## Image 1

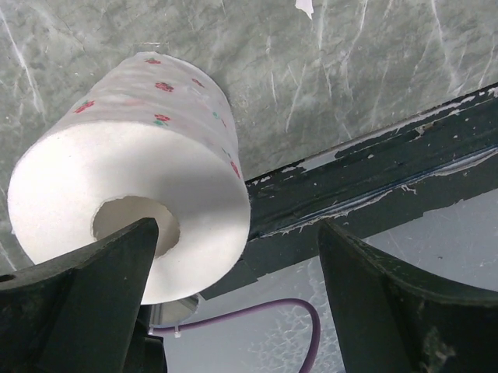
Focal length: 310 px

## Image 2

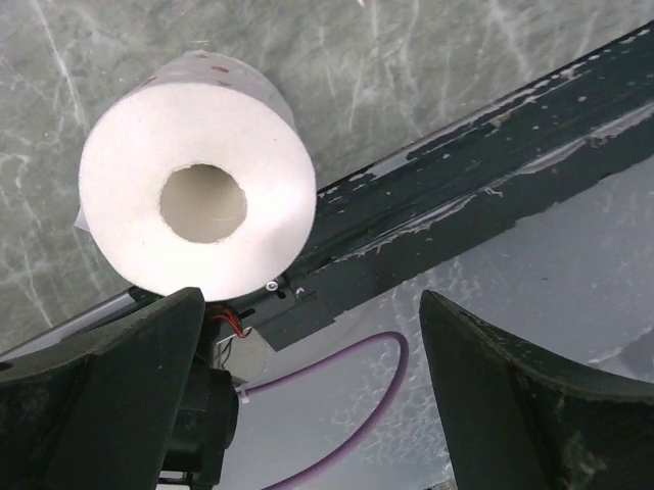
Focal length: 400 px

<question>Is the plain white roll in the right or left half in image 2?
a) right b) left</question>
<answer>b</answer>
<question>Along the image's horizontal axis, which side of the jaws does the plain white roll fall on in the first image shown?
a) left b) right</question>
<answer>a</answer>
